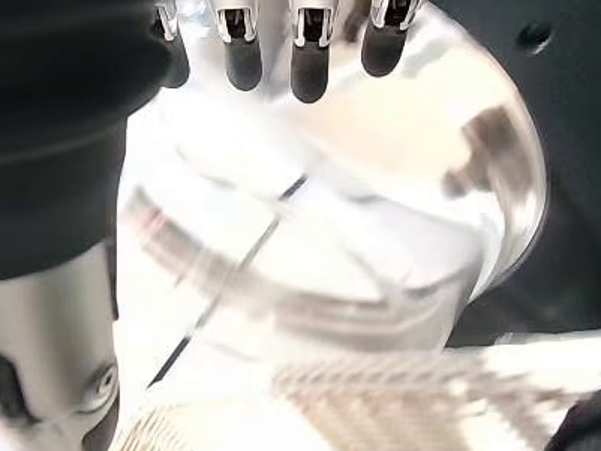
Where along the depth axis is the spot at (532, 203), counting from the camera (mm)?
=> 247 mm
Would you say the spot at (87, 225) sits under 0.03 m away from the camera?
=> no
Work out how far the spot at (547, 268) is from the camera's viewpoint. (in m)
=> 0.267 m
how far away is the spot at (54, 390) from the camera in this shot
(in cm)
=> 7.3 cm
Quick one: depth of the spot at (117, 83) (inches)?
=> 2.2 in
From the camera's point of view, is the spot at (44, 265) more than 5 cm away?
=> yes
